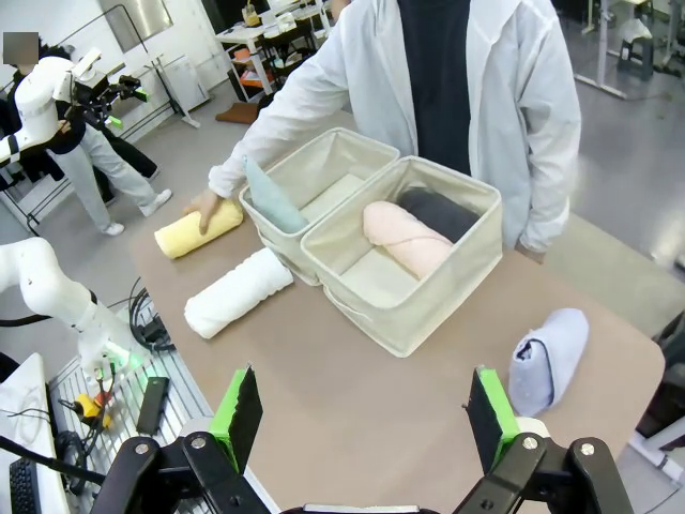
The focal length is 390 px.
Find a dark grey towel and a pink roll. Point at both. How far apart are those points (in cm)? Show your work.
Dark grey towel: at (434, 209), depth ≈ 68.9 cm
Pink roll: at (417, 246), depth ≈ 64.2 cm
Gap in the image plane ≈ 8.1 cm
Depth gap = 68.9 - 64.2 = 4.7 cm
Total distance = sqrt(gap in the image plane^2 + depth gap^2) = sqrt(8.1^2 + 4.7^2) = 9.4 cm
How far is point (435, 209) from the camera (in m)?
0.688
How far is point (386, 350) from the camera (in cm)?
62.6
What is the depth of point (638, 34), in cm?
226.8
